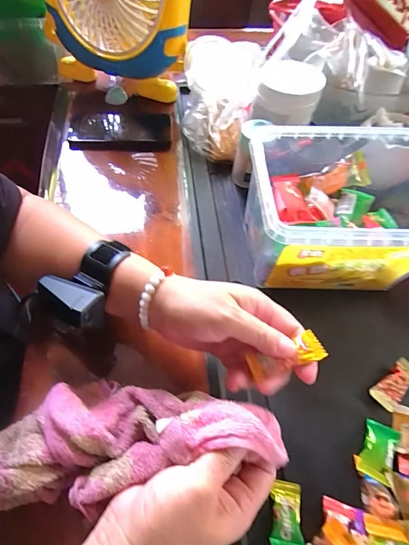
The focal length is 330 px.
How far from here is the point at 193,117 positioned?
54.7 centimetres

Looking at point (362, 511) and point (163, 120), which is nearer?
point (362, 511)

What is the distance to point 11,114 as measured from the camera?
0.73 m

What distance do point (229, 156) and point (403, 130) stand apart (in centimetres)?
21.4

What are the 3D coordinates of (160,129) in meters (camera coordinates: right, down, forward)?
(-0.086, -0.261, 0.618)

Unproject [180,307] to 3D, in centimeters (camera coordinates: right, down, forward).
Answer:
(-2.1, 2.9, 26.7)

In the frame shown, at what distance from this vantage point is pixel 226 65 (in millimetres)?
586

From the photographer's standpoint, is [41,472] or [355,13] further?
[355,13]

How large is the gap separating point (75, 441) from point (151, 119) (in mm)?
532

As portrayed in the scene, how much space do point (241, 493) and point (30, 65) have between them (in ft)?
2.64

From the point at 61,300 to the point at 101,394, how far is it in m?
0.10

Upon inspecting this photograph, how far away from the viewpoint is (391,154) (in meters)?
0.50

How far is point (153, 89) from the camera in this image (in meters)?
0.60

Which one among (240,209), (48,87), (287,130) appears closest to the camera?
(287,130)

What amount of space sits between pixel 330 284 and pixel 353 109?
10.61 inches

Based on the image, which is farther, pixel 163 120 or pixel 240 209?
pixel 163 120

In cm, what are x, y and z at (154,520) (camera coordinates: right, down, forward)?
(-3.2, 15.1, 19.5)

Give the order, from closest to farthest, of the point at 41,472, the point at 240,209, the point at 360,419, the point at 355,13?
the point at 41,472
the point at 360,419
the point at 240,209
the point at 355,13

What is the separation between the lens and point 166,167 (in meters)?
0.51

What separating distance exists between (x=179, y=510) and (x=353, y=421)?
218 millimetres

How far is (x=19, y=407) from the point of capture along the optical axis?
0.29 m

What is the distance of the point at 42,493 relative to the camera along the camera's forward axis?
236 millimetres

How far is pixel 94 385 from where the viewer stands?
0.988ft
